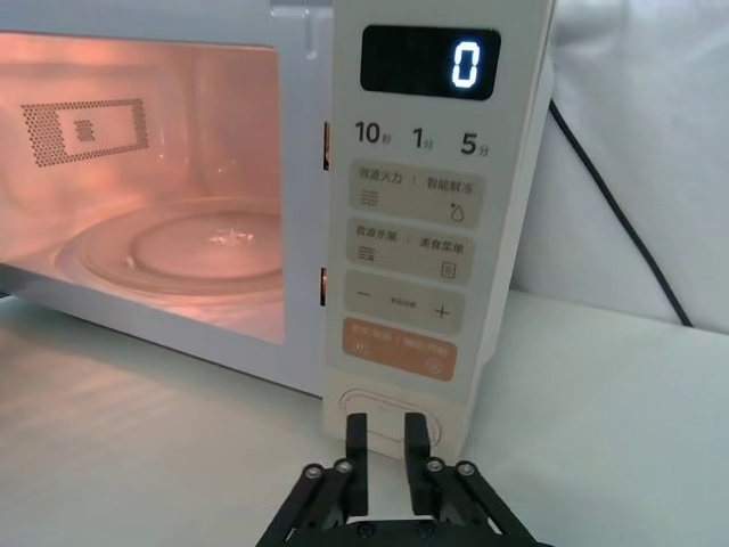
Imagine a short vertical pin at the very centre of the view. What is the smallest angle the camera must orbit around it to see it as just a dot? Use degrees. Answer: 66°
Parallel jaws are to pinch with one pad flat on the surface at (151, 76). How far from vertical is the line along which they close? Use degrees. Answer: 79°
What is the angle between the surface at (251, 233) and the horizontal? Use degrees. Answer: 1°
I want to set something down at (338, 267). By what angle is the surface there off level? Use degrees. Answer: 90°
